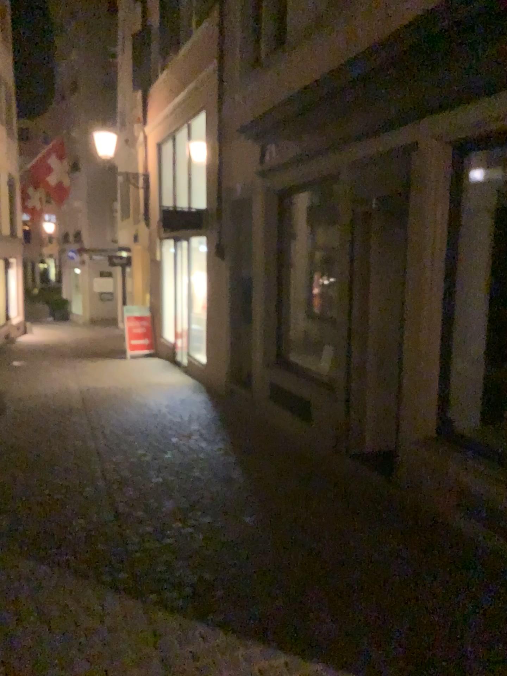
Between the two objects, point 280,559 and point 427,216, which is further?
point 427,216

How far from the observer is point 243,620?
2.66 m

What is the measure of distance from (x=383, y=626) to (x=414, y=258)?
2350 millimetres

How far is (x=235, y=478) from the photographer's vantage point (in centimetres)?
462

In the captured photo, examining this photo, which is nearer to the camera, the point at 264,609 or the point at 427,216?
the point at 264,609

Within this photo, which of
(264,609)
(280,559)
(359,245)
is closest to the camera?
(264,609)

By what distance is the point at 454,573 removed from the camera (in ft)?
9.96

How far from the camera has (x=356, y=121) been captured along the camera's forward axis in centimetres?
451

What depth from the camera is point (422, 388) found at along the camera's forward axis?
4008mm

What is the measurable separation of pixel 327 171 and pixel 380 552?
3.12 m

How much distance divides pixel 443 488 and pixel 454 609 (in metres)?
1.11

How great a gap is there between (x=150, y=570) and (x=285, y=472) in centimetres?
176

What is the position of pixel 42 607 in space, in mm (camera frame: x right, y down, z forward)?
(-1031, 1358, 2795)

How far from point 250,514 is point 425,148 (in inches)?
108

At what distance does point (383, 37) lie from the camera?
3840 mm

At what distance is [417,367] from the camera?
399cm

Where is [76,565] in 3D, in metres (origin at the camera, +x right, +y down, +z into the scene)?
(-1.00, 1.33, 3.23)

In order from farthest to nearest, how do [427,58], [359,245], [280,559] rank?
[359,245]
[427,58]
[280,559]

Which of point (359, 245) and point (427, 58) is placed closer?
point (427, 58)

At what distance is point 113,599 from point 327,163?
371cm

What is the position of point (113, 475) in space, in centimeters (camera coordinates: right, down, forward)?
(-115, 120, 472)

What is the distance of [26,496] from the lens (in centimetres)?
420

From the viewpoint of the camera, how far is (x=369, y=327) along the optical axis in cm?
499
